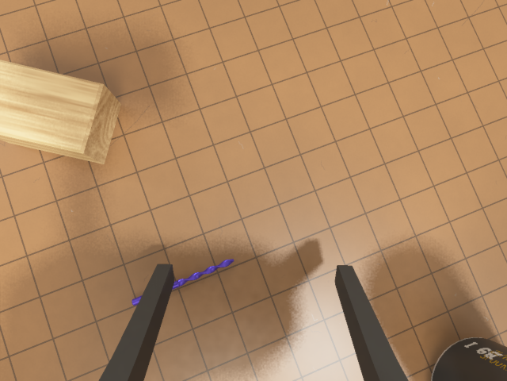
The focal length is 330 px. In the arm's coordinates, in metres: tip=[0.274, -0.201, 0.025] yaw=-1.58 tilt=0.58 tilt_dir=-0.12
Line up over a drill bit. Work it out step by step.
Drill bit: at (192, 277)
Going straight down, the gripper lands at: (251, 267)
Gap right in the image ≈ -0.031 m
Gap up in the image ≈ -0.005 m
Image right, in the arm's axes = (cos(yaw), sin(yaw)) = (cos(-1.58), sin(-1.58)) = (-0.009, -1.000)
Image up, in the arm's axes = (-sin(yaw), cos(yaw)) = (1.000, -0.009)
Move = gap right × image right + gap up × image up = -0.031 × (-0.009, -1.000) + (-0.005) × (1.000, -0.009) = (-0.005, 0.031) m
New position = tip + move = (0.274, -0.201) + (-0.005, 0.031) = (0.269, -0.170) m
Distance to move = √((-0.005)² + 0.031²) = 0.031 m
Lined up already (within 0.02 m)? 0.031 ≥ 0.02, so no
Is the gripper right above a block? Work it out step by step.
Block: at (56, 112)
Going straight down, the gripper lands at: (251, 267)
Gap right in the image ≈ -0.094 m
Gap up in the image ≈ 0.074 m
Image right, in the arm's axes = (cos(yaw), sin(yaw)) = (cos(-1.58), sin(-1.58)) = (-0.009, -1.000)
Image up, in the arm's axes = (-sin(yaw), cos(yaw)) = (1.000, -0.009)
Move = gap right × image right + gap up × image up = -0.094 × (-0.009, -1.000) + 0.074 × (1.000, -0.009) = (0.075, 0.093) m
New position = tip + move = (0.274, -0.201) + (0.075, 0.093) = (0.349, -0.108) m
Distance to move = √(0.075² + 0.093²) = 0.119 m
Lined up (within 0.02 m)? 0.119 ≥ 0.02, so no
